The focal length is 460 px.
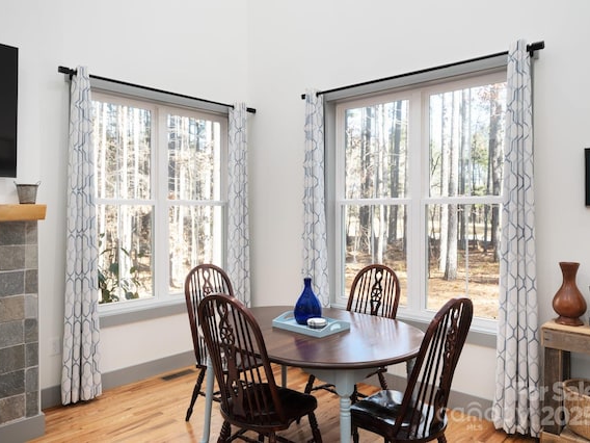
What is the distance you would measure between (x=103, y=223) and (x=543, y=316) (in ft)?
10.6

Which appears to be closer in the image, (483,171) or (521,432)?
(521,432)

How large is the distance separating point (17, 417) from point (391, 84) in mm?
3366

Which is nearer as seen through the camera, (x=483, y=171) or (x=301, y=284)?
(x=483, y=171)

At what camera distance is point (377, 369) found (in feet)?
9.16

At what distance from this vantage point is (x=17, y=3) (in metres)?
2.98

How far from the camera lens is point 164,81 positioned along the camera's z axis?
3.91 m

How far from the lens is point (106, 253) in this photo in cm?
371

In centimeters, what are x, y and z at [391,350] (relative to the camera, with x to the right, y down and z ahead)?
(45, 60, 214)

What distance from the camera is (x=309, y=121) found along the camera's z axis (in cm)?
387

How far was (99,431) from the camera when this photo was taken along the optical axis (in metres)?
2.84

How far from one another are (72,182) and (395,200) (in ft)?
7.94

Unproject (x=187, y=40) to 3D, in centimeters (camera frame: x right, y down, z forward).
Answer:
(-97, -163, 409)

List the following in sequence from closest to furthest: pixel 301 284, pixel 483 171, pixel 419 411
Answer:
pixel 419 411, pixel 483 171, pixel 301 284

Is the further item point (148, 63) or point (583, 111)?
point (148, 63)

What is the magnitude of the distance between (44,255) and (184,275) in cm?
131

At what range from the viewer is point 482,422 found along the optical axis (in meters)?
3.02

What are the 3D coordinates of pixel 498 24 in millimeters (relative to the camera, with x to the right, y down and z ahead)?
(1333, -1293, 3024)

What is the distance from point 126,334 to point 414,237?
7.98 ft

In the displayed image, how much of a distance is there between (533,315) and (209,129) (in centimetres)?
318

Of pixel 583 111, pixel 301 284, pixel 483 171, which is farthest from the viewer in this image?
pixel 301 284

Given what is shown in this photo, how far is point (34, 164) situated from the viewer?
290 cm

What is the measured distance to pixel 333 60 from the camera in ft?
12.8
